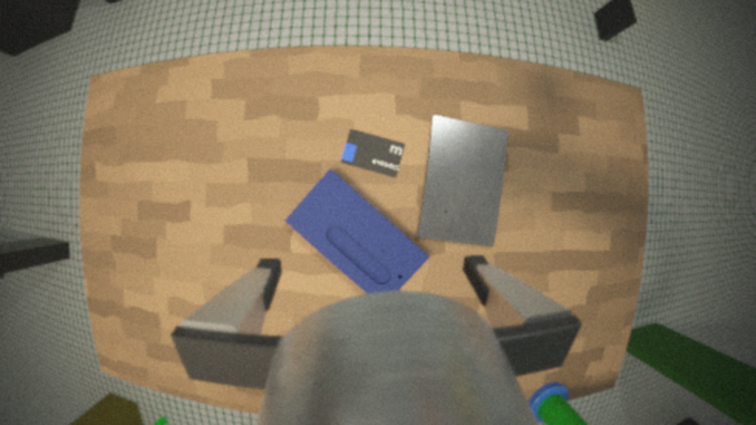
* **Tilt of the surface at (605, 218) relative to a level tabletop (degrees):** 0
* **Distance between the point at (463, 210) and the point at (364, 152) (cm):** 17.3
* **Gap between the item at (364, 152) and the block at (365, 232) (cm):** 1.8
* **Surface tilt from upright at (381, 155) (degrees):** 90
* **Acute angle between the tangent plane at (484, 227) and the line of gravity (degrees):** 90
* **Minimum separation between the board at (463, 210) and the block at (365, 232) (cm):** 0.9
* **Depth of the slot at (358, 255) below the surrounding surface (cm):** 0.8
